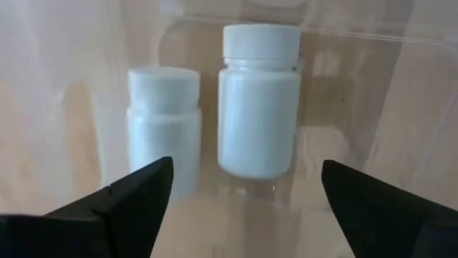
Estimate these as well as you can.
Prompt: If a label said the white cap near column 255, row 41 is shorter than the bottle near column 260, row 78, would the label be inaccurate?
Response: No.

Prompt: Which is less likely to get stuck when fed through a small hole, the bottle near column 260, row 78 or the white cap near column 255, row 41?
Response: The white cap.

